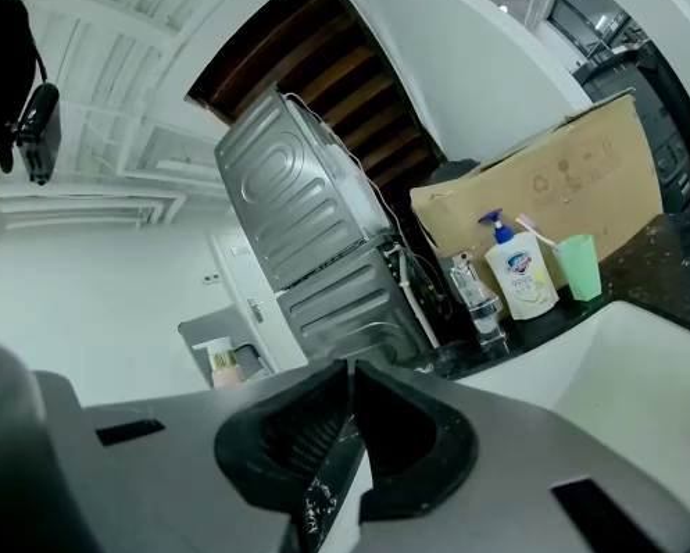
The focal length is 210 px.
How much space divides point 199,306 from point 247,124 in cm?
181.0

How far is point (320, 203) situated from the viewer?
72.6cm

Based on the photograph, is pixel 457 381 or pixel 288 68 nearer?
pixel 457 381

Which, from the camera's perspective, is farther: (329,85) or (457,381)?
(329,85)

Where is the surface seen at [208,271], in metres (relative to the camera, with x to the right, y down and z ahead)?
(-1.517, -0.035, 2.117)

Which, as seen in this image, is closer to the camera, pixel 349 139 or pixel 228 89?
pixel 228 89

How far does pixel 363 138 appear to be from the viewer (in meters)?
1.627

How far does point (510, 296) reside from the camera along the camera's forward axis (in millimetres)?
310

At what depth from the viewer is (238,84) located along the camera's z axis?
1087 millimetres

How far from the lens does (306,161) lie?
2.340 ft

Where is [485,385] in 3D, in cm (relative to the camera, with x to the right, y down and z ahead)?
(22.5, 18.1, 28.4)

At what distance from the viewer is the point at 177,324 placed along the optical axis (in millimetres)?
1632

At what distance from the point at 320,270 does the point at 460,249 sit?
513 mm

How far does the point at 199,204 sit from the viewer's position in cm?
216.0

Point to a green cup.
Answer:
(579, 266)

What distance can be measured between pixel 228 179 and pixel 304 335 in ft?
2.637

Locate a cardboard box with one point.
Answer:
(542, 179)

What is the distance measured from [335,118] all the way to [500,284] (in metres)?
1.763

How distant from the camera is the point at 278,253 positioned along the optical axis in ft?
2.732

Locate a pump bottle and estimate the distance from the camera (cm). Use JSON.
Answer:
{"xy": [524, 270], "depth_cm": 28.1}
